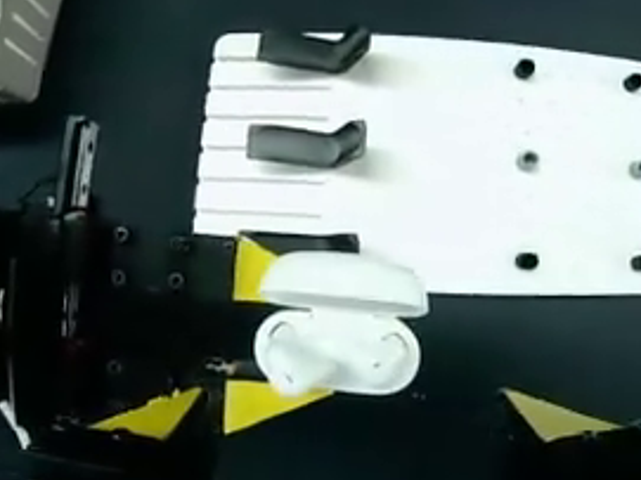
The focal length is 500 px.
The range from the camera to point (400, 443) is 29.0 centimeters.
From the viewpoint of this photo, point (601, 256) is 27.4 centimeters away.
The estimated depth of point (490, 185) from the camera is 28.4 centimeters.
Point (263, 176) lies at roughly 29.9 centimeters from the camera.
